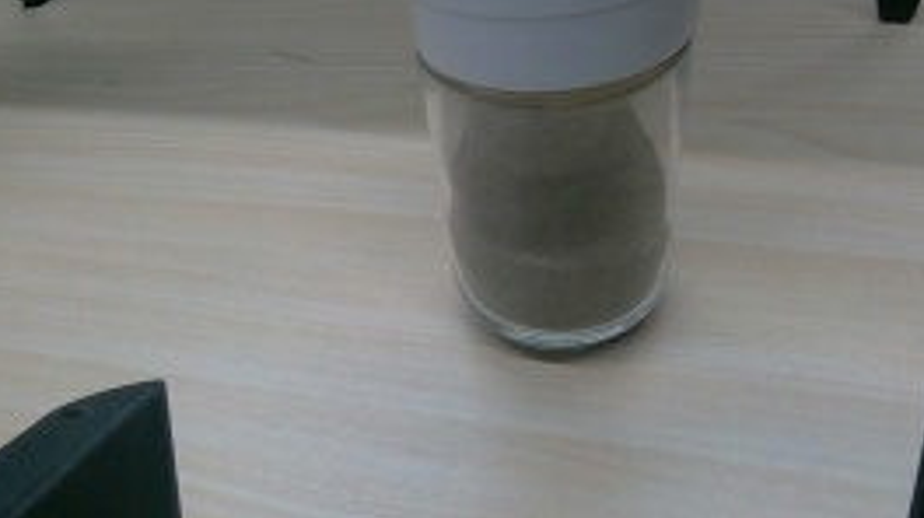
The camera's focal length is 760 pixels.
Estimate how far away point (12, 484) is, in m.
0.064
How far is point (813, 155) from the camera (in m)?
0.254
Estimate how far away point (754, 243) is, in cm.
22.7
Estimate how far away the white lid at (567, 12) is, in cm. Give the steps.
Physical span ≈ 5.3 cm
Opposite edges: (414, 12), (694, 12)
Span in the image = 694 - 414 = 280 px
Distance = focal length * physical span / span in the image = 760 * 5.3 / 280 = 14.4 cm
